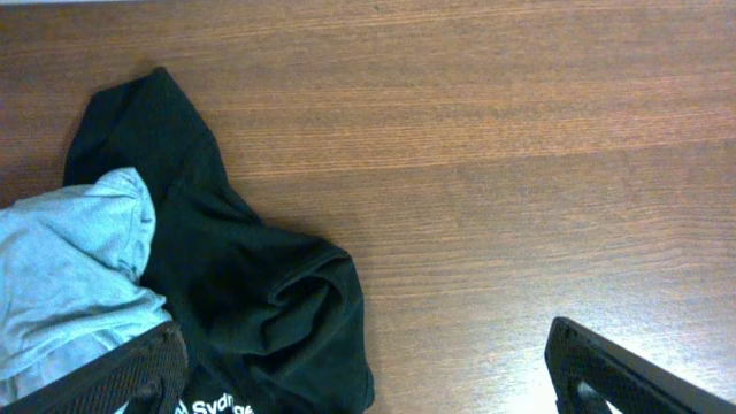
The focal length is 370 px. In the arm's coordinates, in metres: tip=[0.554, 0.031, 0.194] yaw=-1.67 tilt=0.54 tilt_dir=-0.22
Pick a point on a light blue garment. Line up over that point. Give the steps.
Light blue garment: pixel (77, 308)
Going straight down, the gripper lands at: (349, 272)
Offset right in the image: about -0.174 m
Offset up in the image: about -0.022 m
Image right, in the arm's axes = (cos(yaw), sin(yaw)) = (cos(-1.67), sin(-1.67)) = (-0.099, -0.995)
Image up, in the arm's axes = (-sin(yaw), cos(yaw)) = (0.995, -0.099)
Move = offset right * image right + offset up * image up = -0.174 * (-0.099, -0.995) + (-0.022) * (0.995, -0.099) = (-0.005, 0.175) m
New position = tip + move = (0.554, 0.031) + (-0.005, 0.175) = (0.549, 0.206) m
Distance to move = sqrt((-0.005)^2 + 0.175^2) = 0.175 m
Lined up to begin with (within 0.02 m)? 0.175 >= 0.02, so no
